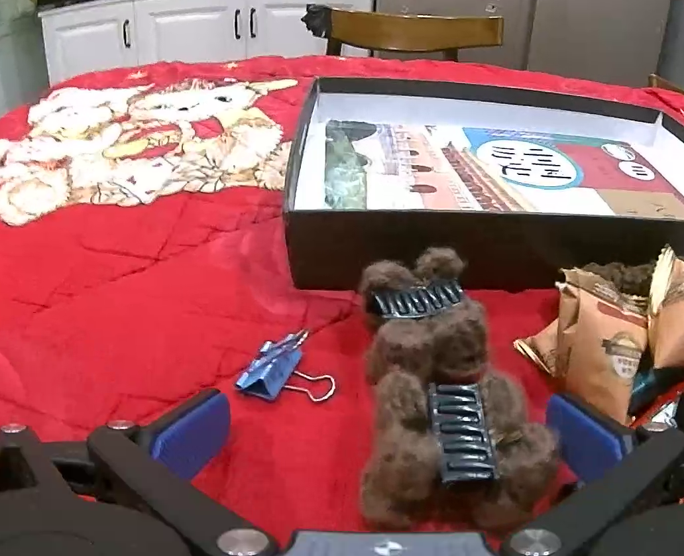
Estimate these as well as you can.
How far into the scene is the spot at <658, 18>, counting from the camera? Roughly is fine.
About 1182 mm from the camera.
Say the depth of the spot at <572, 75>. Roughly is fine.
It's roughly 1332 mm from the lens.
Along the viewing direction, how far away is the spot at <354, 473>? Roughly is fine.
Roughly 151 mm from the viewpoint.
